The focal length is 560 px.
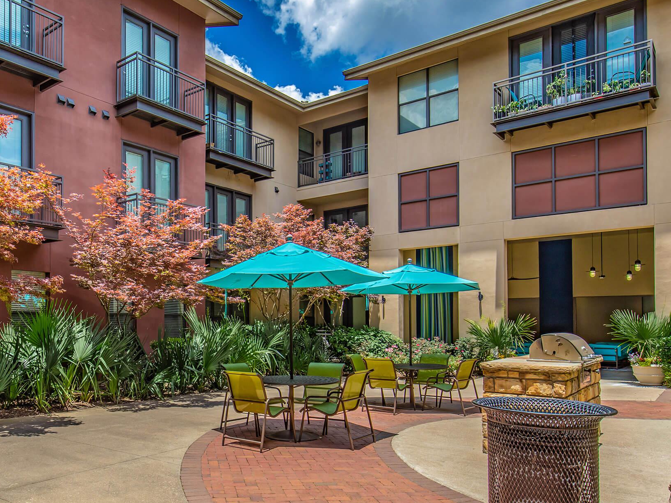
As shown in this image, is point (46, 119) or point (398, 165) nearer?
point (46, 119)

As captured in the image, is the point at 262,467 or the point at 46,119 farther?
the point at 46,119

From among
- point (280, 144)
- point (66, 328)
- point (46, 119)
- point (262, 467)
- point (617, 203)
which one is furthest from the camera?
point (280, 144)

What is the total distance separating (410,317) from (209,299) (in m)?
8.58

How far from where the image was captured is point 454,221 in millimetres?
17863

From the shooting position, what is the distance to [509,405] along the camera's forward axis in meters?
4.70

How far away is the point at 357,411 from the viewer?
934 centimetres

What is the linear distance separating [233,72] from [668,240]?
537 inches

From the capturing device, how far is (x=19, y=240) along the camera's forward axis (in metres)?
8.96

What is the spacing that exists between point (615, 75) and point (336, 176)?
9.99m

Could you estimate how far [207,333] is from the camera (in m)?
11.6

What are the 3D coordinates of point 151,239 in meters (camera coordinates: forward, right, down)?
(11.11, -3.73, -0.24)

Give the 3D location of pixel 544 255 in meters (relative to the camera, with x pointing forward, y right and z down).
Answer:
(21.39, 7.78, 0.15)

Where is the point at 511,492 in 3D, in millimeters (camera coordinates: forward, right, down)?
(3959, 1225, 1692)

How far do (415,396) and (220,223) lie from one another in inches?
382

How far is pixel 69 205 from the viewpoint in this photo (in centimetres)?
1262

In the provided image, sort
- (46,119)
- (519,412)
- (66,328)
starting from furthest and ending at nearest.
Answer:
(46,119) → (66,328) → (519,412)

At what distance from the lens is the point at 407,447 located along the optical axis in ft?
22.7

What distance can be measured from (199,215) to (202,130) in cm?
416

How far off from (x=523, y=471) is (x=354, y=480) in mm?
2141

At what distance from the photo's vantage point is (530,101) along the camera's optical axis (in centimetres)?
1667

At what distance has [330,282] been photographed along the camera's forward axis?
8689 millimetres
